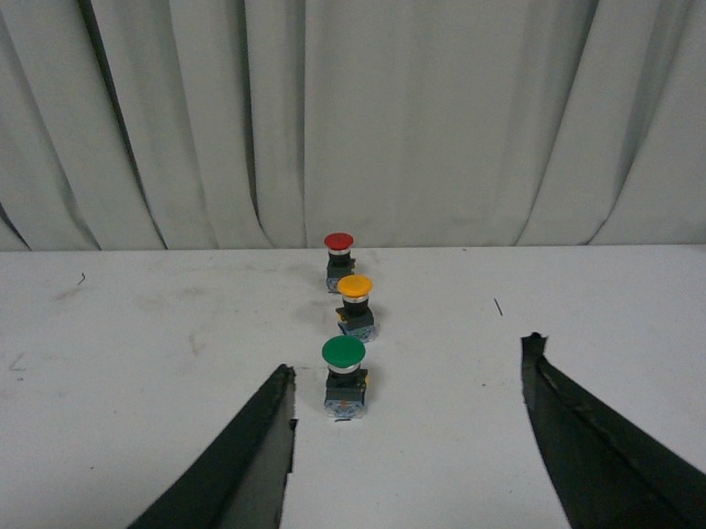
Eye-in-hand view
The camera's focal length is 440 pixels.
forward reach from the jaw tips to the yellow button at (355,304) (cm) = 32
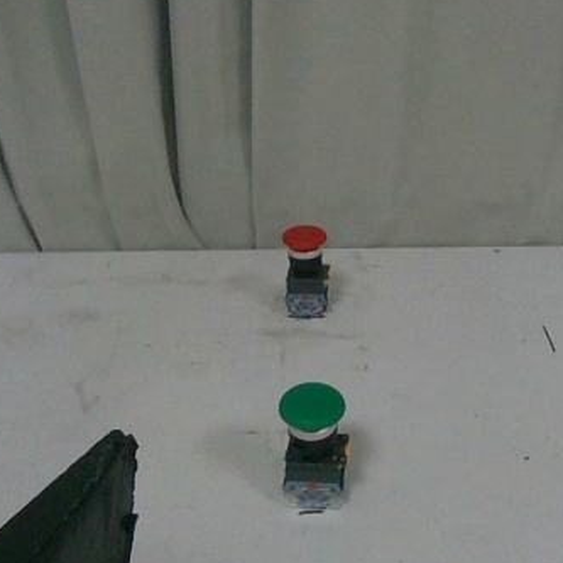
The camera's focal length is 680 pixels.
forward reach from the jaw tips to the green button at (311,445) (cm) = 21
